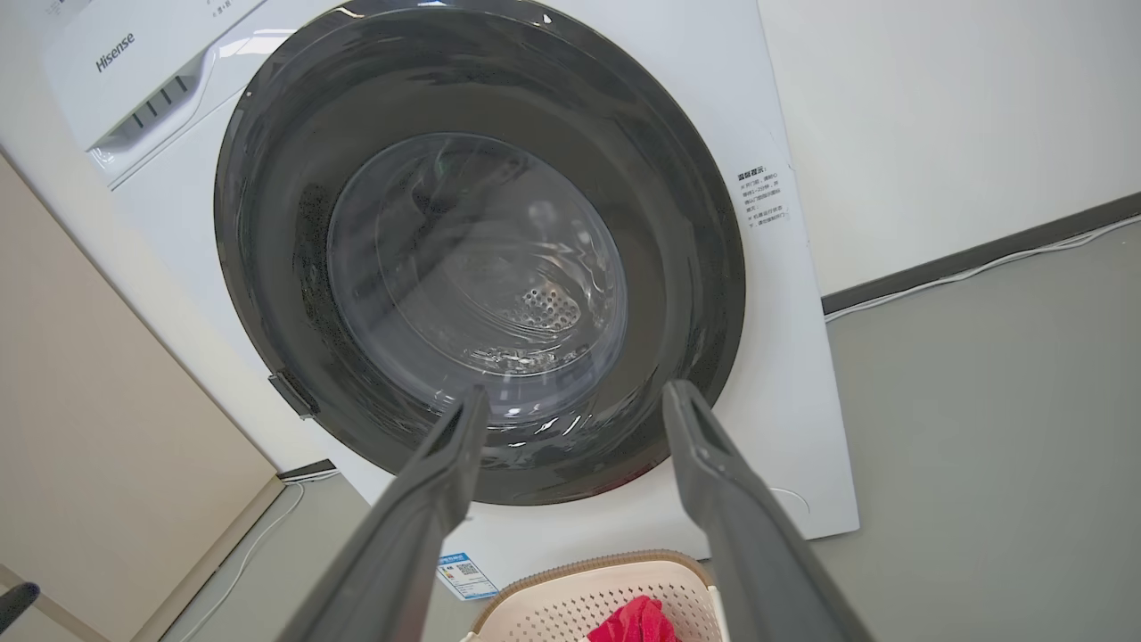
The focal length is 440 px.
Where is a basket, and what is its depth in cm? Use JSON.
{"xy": [553, 607], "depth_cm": 52.1}
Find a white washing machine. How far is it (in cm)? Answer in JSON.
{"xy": [457, 190], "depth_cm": 39.6}
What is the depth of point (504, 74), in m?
0.303
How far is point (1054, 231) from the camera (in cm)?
71.0
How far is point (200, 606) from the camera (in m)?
1.007
